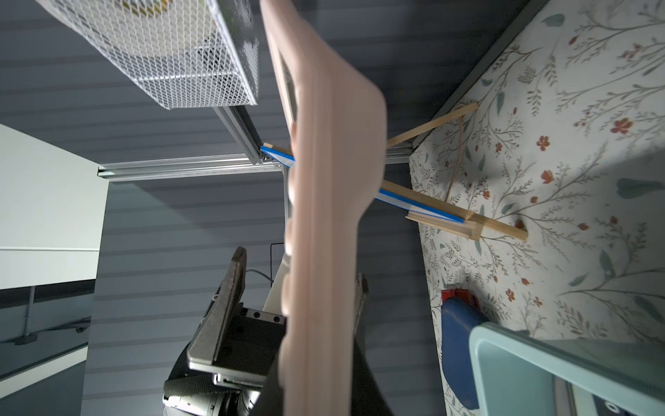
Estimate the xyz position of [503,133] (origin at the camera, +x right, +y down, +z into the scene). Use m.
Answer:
(0.273, -0.099, 0.351)

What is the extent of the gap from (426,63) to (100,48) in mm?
445

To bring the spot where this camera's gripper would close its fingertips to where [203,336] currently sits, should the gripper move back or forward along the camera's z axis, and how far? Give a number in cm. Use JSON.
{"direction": "forward", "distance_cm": 6.6}

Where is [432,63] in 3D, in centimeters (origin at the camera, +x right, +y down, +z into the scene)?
(19.5, -23.2, 41.3)

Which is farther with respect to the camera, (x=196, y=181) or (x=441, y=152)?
(x=196, y=181)

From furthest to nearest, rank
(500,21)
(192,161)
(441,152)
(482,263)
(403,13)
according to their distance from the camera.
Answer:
(192,161) > (441,152) > (482,263) > (500,21) > (403,13)

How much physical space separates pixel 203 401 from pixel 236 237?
496 millimetres

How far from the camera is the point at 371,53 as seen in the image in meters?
0.385

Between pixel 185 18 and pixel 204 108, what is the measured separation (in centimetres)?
34.7

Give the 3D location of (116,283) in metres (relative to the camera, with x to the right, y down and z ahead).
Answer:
(-0.587, 0.211, 0.667)

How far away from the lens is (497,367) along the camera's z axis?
219 millimetres

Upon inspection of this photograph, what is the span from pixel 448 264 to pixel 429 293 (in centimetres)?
13.4

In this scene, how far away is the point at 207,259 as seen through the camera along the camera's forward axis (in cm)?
67.9

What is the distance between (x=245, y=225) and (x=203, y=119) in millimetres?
294

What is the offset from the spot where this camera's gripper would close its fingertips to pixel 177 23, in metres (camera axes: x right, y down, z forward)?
(-0.116, -0.186, 0.092)

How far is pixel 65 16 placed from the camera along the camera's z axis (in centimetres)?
16.6

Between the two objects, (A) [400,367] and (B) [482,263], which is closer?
(B) [482,263]

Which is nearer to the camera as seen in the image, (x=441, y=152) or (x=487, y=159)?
(x=487, y=159)

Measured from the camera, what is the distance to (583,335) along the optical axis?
0.263m

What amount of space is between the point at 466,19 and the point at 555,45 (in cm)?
11.9

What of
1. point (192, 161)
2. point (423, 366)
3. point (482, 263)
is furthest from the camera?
point (192, 161)

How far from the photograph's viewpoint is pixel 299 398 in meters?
0.051

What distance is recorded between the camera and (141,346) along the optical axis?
0.635 meters

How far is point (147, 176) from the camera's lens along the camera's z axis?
712 millimetres

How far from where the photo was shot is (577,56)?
0.249 metres

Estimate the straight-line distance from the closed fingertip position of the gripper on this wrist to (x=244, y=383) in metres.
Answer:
0.121

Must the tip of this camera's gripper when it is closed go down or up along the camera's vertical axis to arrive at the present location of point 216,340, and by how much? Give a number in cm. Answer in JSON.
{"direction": "down", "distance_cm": 3.7}
